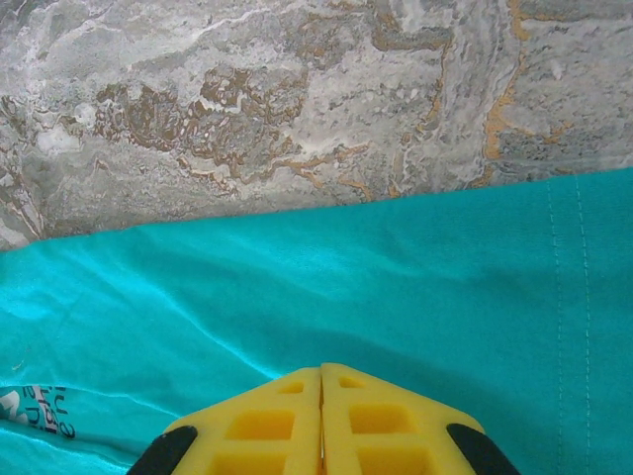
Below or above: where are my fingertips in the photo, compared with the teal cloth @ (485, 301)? below
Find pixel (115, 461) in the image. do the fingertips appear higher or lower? higher
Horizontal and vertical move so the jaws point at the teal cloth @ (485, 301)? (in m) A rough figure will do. 0.05 m right, then 0.01 m up
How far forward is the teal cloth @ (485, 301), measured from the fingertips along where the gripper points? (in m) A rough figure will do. approx. 0.02 m
